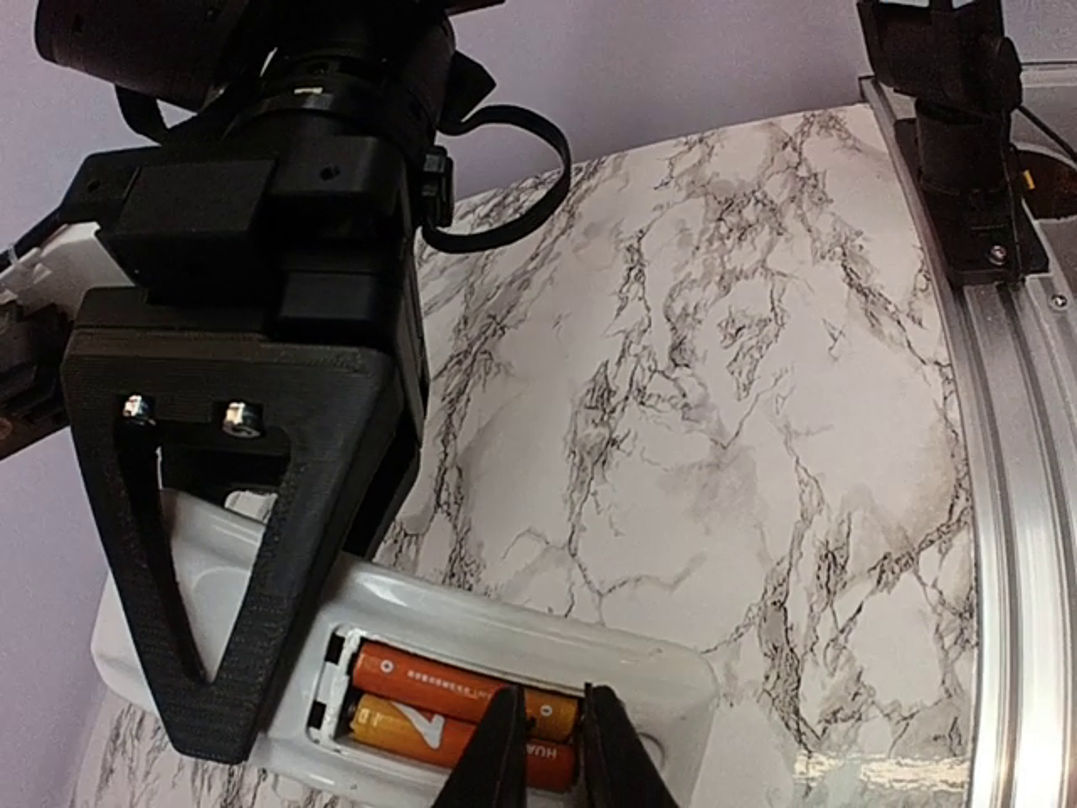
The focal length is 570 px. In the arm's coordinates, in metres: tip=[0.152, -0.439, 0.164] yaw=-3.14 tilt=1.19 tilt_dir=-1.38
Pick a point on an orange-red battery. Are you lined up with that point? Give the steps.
Orange-red battery: at (394, 728)
Going straight down, the gripper lands at: (559, 713)
Gap right in the image ≈ -0.027 m
Gap up in the image ≈ -0.004 m
Image right, in the arm's axes = (cos(yaw), sin(yaw)) = (cos(-3.14), sin(-3.14)) = (-1.000, -0.002)
Image up, in the arm's axes = (-sin(yaw), cos(yaw)) = (0.002, -1.000)
Move = gap right × image right + gap up × image up = -0.027 × (-1.000, -0.002) + (-0.004) × (0.002, -1.000) = (0.027, 0.004) m
Target = tip + move = (0.152, -0.439) + (0.027, 0.004) = (0.179, -0.435) m
Distance to move = √(0.027² + 0.004²) = 0.027 m
Lined up (within 0.02 m)? 0.027 ≥ 0.02, so no
